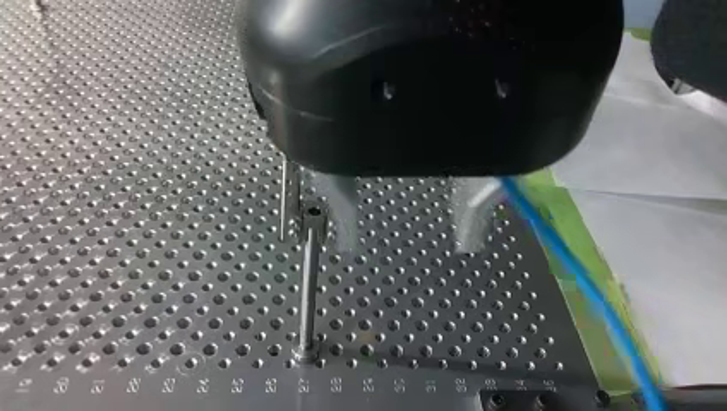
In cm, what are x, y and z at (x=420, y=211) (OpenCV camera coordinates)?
(4.5, -0.9, 45.4)

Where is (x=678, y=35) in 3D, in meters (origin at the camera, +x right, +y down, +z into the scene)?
(0.447, -0.271, 0.756)

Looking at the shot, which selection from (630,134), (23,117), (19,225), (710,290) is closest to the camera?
(19,225)

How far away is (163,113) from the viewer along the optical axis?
51.1 cm

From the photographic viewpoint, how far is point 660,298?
1.350 feet

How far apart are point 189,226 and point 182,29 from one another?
1.155 ft

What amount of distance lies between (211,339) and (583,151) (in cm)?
43.1

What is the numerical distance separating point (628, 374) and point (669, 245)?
15.9 cm

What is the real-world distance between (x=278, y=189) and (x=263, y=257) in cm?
8.1

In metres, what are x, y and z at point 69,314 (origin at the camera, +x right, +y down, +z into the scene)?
(-0.193, 0.060, 0.337)

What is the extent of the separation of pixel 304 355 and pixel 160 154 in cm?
24.5

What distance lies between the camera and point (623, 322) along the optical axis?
0.386m

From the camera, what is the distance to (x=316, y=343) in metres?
0.339

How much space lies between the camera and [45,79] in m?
0.530

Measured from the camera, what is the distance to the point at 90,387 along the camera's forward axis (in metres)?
0.304

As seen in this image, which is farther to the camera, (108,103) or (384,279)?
(108,103)

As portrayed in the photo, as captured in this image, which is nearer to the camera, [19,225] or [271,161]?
[19,225]

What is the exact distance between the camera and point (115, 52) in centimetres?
58.6

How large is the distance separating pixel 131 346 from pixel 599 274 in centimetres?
34.9

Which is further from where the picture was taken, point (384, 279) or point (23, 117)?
point (23, 117)

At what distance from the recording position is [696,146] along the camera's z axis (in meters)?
0.621

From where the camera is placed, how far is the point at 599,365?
0.358 meters

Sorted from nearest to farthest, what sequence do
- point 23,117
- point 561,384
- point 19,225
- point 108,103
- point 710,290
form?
1. point 561,384
2. point 19,225
3. point 710,290
4. point 23,117
5. point 108,103
